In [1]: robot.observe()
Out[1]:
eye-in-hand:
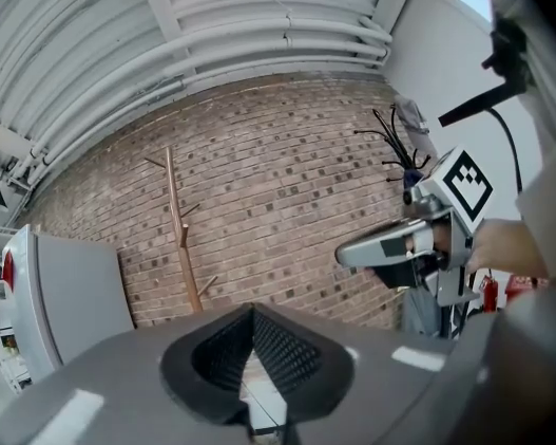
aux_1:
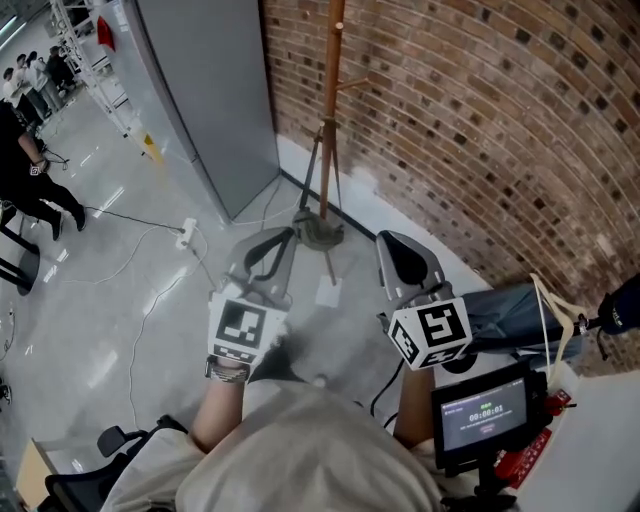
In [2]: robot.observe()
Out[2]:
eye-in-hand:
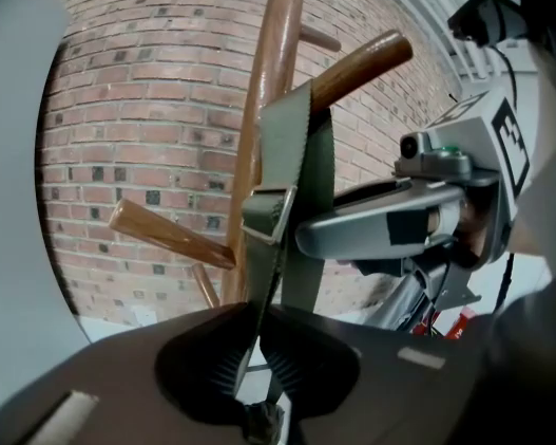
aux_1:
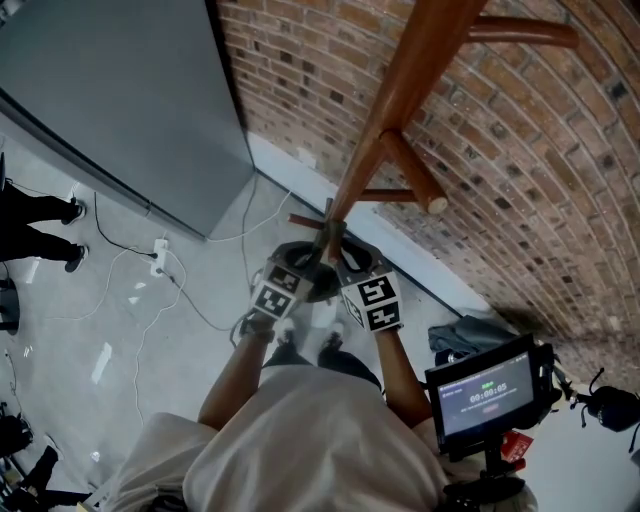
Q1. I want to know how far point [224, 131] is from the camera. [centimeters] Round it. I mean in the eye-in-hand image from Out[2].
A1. It's about 37 centimetres away.

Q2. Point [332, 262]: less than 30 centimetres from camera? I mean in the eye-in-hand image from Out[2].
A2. No.

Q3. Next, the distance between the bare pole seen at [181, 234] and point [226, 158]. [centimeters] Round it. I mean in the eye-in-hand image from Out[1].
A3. roughly 62 centimetres

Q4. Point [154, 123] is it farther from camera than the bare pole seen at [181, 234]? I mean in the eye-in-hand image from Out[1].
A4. Yes.

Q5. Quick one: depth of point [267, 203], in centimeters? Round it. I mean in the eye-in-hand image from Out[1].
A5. About 85 centimetres from the camera.

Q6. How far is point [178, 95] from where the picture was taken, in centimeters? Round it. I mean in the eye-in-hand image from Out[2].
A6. Looks like 30 centimetres.

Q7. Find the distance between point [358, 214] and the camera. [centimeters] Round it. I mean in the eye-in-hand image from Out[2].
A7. Estimated at 8 centimetres.

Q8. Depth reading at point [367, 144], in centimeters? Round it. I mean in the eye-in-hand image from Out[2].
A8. Depth: 55 centimetres.

